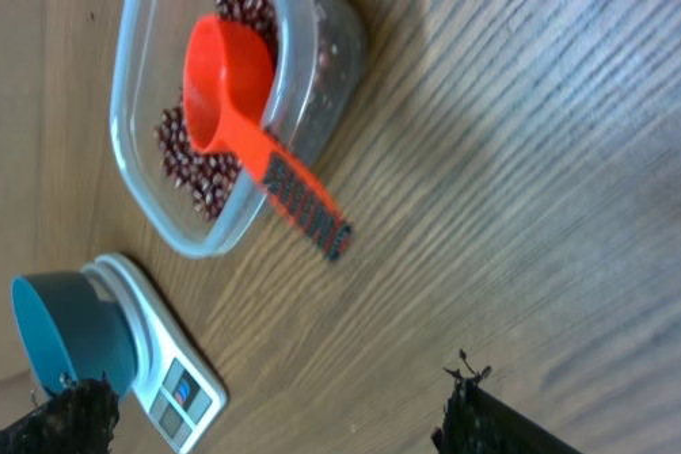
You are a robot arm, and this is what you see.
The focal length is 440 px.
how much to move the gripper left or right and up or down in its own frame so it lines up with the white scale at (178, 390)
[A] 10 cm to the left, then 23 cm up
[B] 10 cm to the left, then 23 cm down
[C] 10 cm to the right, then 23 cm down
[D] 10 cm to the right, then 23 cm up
B
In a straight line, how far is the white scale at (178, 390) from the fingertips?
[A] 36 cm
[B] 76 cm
A
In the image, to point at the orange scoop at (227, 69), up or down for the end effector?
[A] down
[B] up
B
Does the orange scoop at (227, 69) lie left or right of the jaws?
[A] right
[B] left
B
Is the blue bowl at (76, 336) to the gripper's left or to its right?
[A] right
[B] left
B
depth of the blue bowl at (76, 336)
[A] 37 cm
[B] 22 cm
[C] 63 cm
A
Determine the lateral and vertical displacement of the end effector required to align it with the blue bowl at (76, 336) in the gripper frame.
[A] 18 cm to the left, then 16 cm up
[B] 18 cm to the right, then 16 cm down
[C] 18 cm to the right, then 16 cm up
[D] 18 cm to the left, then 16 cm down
D
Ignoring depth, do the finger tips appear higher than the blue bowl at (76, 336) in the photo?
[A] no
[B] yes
A
